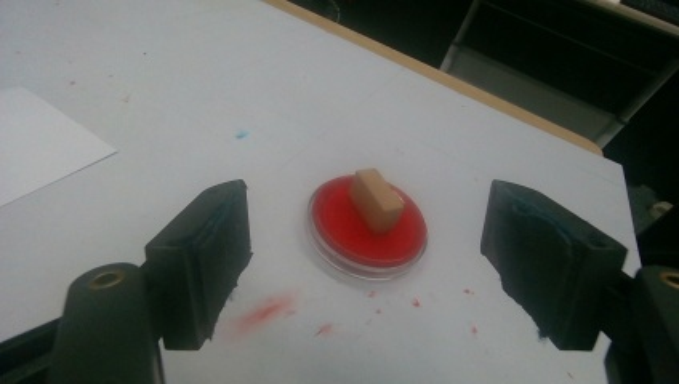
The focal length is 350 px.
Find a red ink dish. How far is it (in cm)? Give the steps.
Location: (375, 256)
Endpoints: (309, 216), (425, 243)
Apparent span = √((425 − 309)² + (243 − 216)²) = 119 px
Actual span ≈ 7.5 cm
Distance from the camera = focal length × actual span ÷ apparent span = 350 × 7.5 ÷ 119 = 22.1 cm
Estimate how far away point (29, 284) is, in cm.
16.3
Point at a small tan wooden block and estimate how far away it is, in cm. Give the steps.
Location: (378, 204)
Endpoints: (355, 176), (395, 224)
Apparent span = √((395 − 355)² + (224 − 176)²) = 62 px
Actual span ≈ 3.9 cm
Distance from the camera = focal length × actual span ÷ apparent span = 350 × 3.9 ÷ 62 = 22.0 cm
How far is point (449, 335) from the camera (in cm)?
19.8
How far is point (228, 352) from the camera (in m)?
0.163
